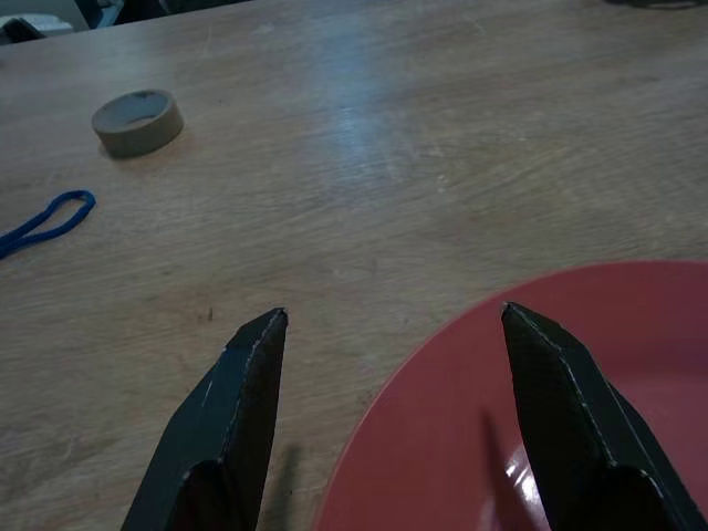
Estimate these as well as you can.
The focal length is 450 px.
The camera sees the spot at 272,117 at a depth of 292 mm.
In this photo, of the spot at 153,152 and the spot at 429,445, the one closer to the camera is the spot at 429,445.
From the look of it, the spot at 490,122 is 256 mm from the camera.
Of the spot at 137,332 and the spot at 365,207, the one with the larger depth is the spot at 365,207.
Between the spot at 429,445 and the spot at 153,152, the distance is 245 mm.
The camera sees the spot at 439,336 at a depth of 148 mm.
The spot at 365,207 and the spot at 439,336 sit about 92 mm from each other.
